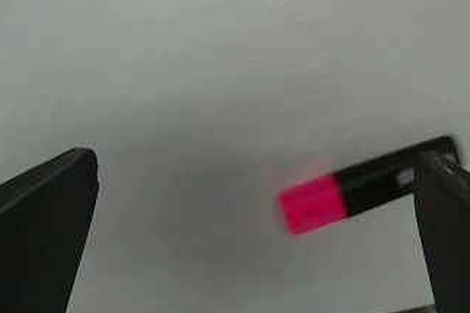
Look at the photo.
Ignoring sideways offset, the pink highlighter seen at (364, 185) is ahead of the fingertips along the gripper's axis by 9.0 cm.
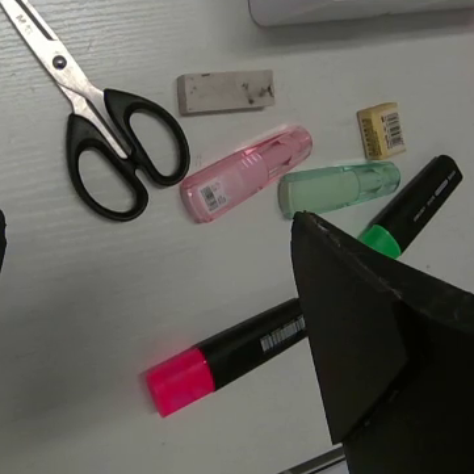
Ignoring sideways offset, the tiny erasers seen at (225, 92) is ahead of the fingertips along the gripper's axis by 12.7 cm.
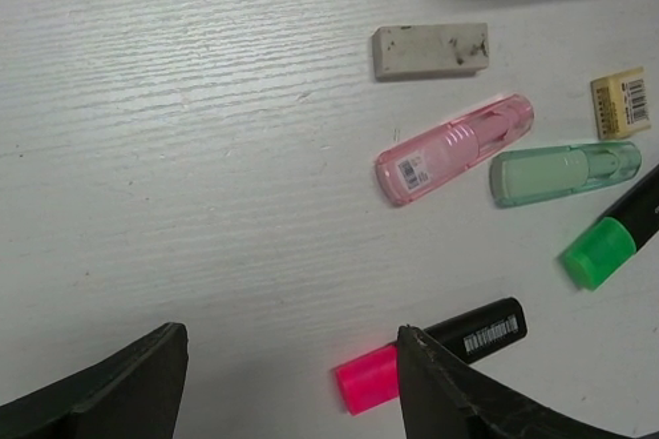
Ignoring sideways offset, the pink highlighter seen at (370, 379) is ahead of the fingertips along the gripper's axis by 4.3 cm.
